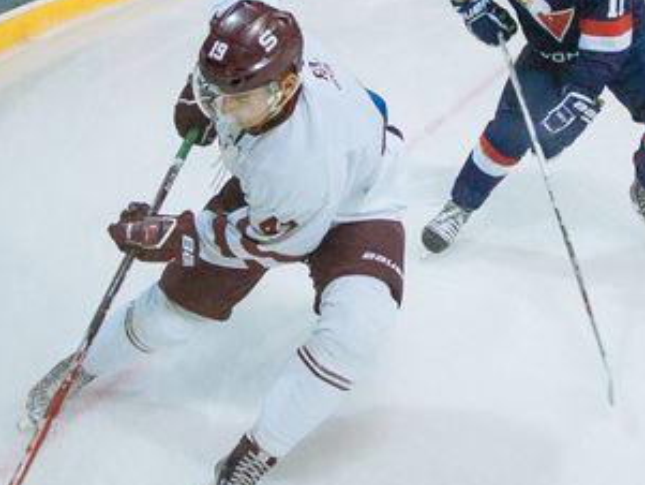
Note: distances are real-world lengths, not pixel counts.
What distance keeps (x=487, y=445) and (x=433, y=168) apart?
1840mm

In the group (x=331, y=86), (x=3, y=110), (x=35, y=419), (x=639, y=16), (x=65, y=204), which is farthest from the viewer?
(x=3, y=110)

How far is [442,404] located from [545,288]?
0.70 m

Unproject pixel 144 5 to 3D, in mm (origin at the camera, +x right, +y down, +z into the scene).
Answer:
(-1137, -1513, 7019)

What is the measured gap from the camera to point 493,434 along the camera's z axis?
2398mm

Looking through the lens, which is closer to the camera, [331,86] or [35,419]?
[331,86]

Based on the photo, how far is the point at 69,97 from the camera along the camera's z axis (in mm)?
5020

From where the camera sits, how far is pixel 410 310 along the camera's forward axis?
2982 millimetres

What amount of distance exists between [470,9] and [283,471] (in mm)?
1513

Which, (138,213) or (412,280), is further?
(412,280)

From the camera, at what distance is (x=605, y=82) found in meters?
2.98

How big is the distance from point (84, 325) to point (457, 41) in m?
3.43

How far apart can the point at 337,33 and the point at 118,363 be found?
398cm

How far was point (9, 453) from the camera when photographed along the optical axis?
2371 mm

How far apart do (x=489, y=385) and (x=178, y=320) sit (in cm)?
75

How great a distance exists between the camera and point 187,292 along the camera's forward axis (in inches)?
90.9

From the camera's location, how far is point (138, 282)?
3.24m

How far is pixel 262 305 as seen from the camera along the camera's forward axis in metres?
3.02

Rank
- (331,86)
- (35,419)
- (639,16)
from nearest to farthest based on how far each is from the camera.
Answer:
(331,86) → (35,419) → (639,16)

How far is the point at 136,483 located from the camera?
2253mm

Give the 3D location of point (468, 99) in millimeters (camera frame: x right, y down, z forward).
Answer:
(636, -624, 4854)

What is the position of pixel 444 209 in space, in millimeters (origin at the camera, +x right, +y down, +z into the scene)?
(370, -102, 3381)

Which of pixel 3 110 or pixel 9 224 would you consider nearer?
pixel 9 224
